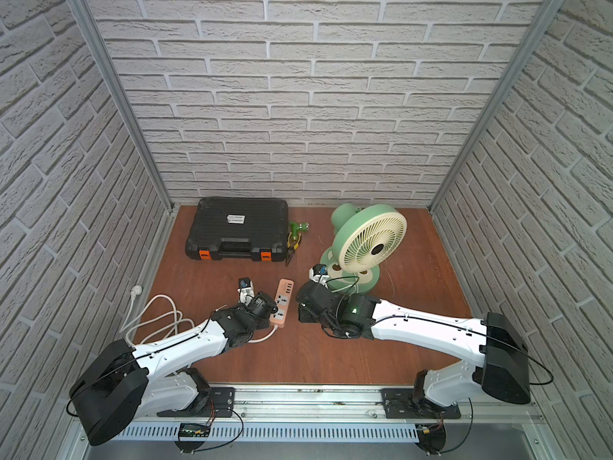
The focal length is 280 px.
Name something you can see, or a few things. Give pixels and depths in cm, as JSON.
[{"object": "green hose nozzle", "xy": [304, 227], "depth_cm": 111.5}, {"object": "yellow black pliers", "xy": [291, 248], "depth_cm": 107.0}, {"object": "black tool case", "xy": [229, 228], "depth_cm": 105.5}]
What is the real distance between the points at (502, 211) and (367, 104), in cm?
54.4
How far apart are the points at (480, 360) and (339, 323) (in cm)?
23.5
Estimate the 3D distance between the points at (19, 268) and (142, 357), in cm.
35.4
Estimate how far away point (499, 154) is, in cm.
88.5
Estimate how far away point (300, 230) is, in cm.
113.0
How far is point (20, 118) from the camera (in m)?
0.555
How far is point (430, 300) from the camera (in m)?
0.954
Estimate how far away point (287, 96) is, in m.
0.901
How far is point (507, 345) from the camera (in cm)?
41.8
